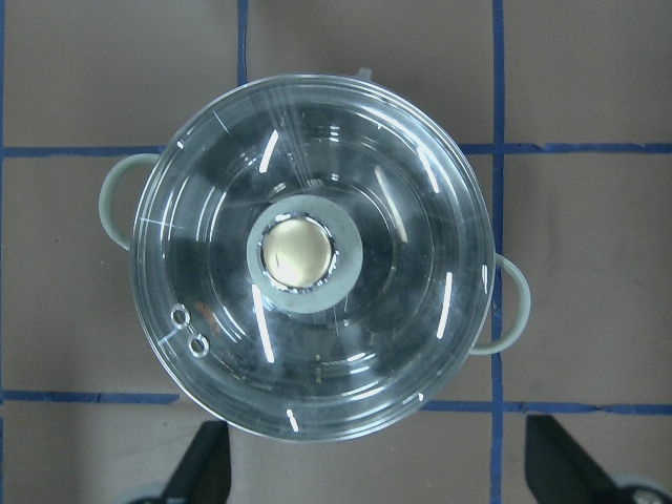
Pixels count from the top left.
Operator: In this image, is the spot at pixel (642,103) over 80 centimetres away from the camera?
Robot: no
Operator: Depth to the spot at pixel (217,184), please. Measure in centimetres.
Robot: The depth is 36 centimetres.
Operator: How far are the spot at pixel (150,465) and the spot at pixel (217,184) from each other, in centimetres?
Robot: 29 centimetres or so.
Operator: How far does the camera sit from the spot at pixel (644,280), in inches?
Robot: The depth is 18 inches.
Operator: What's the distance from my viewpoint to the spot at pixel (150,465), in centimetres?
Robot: Somewhere near 47 centimetres.
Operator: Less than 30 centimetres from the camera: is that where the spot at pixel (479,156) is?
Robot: no
